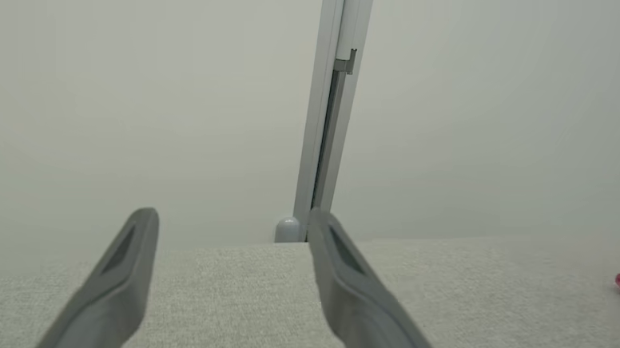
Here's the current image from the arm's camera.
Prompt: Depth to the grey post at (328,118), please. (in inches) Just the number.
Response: 24.0

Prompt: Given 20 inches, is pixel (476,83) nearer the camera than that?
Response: nope

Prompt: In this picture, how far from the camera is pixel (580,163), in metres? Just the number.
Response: 0.767

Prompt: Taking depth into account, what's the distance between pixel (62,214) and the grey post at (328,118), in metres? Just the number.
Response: 0.417

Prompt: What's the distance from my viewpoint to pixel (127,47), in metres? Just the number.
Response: 0.464

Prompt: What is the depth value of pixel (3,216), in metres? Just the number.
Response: 0.483

